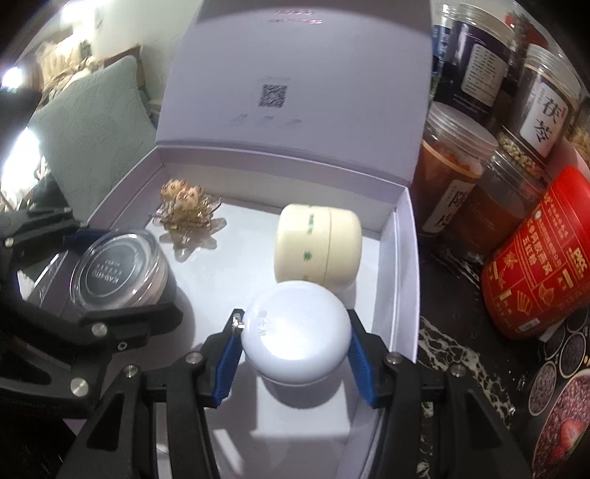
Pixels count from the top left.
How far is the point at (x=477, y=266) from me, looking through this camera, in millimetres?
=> roughly 178 mm
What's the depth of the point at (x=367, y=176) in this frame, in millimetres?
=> roughly 146 mm
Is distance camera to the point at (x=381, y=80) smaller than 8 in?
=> yes
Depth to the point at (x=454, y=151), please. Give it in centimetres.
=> roughly 11 cm
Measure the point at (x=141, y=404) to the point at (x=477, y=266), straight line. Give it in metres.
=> roughly 0.28 m
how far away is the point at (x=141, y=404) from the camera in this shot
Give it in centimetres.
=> roughly 5 cm
